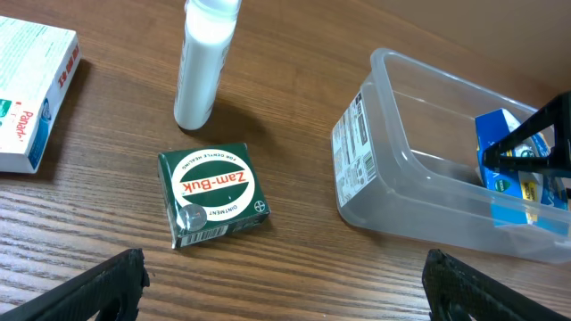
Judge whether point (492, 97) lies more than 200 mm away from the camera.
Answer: yep
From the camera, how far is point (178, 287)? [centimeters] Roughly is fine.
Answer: 18 cm
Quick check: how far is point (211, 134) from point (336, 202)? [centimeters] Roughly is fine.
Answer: 13 cm
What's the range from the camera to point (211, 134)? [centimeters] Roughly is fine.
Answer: 25 cm
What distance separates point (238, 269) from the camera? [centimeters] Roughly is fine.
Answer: 20 cm
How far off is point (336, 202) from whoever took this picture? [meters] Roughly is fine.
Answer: 0.26 m
